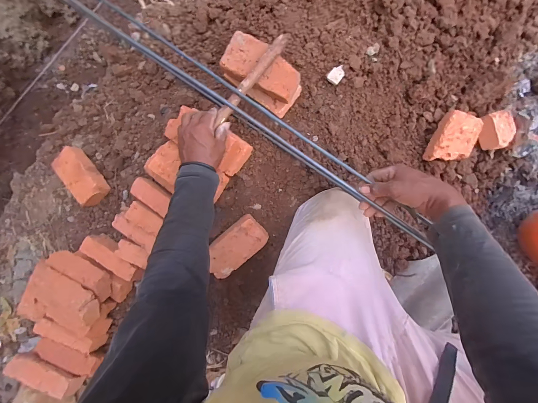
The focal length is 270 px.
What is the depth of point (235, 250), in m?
0.627
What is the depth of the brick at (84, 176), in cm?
71.9
